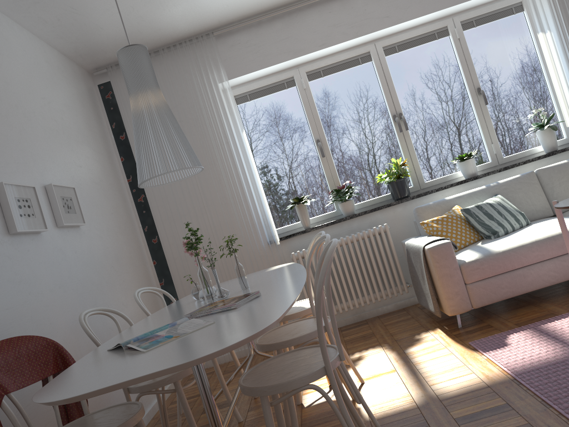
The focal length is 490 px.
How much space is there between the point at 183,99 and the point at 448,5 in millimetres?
2522

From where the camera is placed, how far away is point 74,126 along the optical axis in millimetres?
3805

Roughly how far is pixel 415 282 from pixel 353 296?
578 mm

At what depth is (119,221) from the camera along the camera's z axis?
13.5 feet

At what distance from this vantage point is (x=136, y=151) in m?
2.10

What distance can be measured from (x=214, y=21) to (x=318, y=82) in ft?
3.62

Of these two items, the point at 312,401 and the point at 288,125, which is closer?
the point at 312,401

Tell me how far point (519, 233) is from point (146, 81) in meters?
2.78

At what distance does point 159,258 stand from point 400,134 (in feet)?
8.31

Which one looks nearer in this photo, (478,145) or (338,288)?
(338,288)

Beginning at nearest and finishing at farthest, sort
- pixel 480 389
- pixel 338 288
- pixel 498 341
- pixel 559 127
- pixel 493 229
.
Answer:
1. pixel 480 389
2. pixel 498 341
3. pixel 493 229
4. pixel 338 288
5. pixel 559 127

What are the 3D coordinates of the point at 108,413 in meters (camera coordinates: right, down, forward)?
(-0.71, 0.78, 2.00)

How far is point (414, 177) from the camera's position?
465 centimetres

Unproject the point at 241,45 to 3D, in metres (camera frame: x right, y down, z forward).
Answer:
(-0.39, -1.61, 4.49)

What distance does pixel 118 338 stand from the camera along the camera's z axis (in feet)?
7.03

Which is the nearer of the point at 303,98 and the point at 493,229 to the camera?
the point at 493,229

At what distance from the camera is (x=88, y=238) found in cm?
344

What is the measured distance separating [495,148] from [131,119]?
337 cm

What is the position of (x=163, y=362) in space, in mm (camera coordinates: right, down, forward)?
(-323, 374, 1315)

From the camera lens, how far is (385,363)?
10.2ft

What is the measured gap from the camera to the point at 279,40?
14.7ft

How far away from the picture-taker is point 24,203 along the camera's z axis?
270 cm

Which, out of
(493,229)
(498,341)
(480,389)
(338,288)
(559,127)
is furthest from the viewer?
(559,127)
